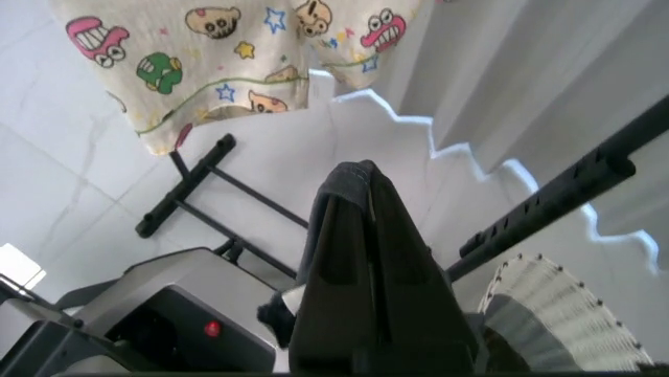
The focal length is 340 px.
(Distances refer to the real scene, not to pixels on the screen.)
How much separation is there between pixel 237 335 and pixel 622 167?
0.639 metres

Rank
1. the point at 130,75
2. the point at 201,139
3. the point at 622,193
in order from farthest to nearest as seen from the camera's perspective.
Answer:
1. the point at 201,139
2. the point at 622,193
3. the point at 130,75

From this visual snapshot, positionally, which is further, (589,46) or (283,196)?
(283,196)

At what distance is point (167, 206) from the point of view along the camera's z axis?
97.9 centimetres

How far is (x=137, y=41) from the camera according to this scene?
352 millimetres

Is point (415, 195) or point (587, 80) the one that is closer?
point (587, 80)

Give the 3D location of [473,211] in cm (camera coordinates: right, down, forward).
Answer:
(42.4, 6.9, 103.5)

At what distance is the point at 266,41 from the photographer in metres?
0.403

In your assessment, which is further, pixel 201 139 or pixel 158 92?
pixel 201 139

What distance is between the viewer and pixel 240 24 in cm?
38.1

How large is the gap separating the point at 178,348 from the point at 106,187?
1.968 feet

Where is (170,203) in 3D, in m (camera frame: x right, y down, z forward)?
(-0.475, 0.045, 0.982)

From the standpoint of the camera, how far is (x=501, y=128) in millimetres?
955

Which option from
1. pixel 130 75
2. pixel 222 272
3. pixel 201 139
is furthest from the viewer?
pixel 201 139

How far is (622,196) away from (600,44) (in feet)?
1.449

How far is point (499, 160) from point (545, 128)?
152 millimetres

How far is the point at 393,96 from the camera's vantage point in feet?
3.700

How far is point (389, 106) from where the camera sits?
116.6 cm

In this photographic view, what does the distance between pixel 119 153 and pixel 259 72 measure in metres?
0.864

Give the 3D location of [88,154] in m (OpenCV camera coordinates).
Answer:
(-0.770, -0.105, 1.048)

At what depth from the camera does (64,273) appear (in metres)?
0.896

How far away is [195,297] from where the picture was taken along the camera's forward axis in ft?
2.149

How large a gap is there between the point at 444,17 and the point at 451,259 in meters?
0.648
